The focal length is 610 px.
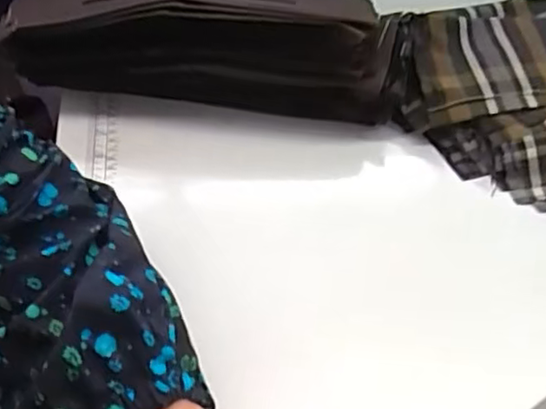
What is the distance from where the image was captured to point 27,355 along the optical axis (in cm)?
27.2

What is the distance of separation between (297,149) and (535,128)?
16.1 cm

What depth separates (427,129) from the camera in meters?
0.47

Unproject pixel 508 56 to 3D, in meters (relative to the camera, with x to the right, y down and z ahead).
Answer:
(0.167, -0.103, 0.487)

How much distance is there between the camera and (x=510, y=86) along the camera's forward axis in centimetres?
47.6

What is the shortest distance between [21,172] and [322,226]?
23.1 cm

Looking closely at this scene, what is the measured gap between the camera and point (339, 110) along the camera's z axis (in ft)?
1.56

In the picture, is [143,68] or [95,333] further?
[143,68]

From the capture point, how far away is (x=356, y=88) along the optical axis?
0.46 meters

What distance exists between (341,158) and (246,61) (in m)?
0.10

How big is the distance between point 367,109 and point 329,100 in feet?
0.10

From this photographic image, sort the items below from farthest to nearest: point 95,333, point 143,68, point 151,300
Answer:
point 143,68 → point 151,300 → point 95,333

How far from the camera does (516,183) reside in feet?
1.47

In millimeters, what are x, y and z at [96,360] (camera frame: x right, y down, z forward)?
(-76, 67, 251)

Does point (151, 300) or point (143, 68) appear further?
point (143, 68)

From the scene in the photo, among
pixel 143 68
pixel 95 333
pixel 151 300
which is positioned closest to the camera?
pixel 95 333

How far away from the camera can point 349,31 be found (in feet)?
1.47

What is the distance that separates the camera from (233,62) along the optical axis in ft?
1.50

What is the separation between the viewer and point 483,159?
45.9 cm

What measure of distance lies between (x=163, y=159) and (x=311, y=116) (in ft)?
0.38

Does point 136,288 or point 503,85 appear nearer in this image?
point 136,288

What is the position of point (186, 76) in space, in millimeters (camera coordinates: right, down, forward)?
(-65, -90, 453)

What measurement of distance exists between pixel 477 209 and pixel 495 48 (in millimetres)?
129
